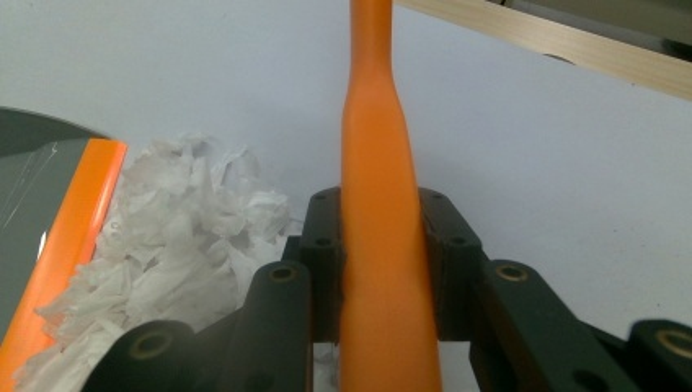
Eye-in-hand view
Tell me how far into the scene the brush handle located at (379,245) sits, measured from the camera. Give it in cm. Reply in plain English. The depth of the brush handle located at (379,245) is 8.6 cm.
Please estimate how far the spot at pixel (464,255) lies from the brush handle located at (379,245). Give it in cm. Reply in plain English. A straight line from the spot at pixel (464,255) to the brush handle located at (379,245) would be 2.0 cm long.
distance camera the spot at pixel (496,175)
Give it in cm. Reply in plain English. Seen from the camera, the spot at pixel (496,175) lies at a depth of 19.6 cm.
